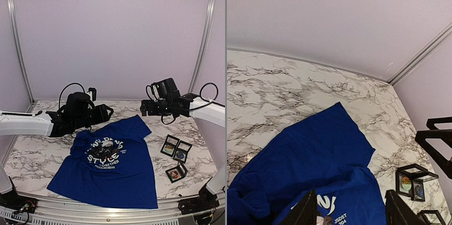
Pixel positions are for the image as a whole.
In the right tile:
Prompt: Does the shirt at (x=314, y=155) appear on the right-hand side relative to the gripper?
Response: No

Prompt: how far do the fingers have to go forward to get to the shirt at (x=314, y=155)
(Unit: m) Roughly is fine.
Response: About 0.19m.

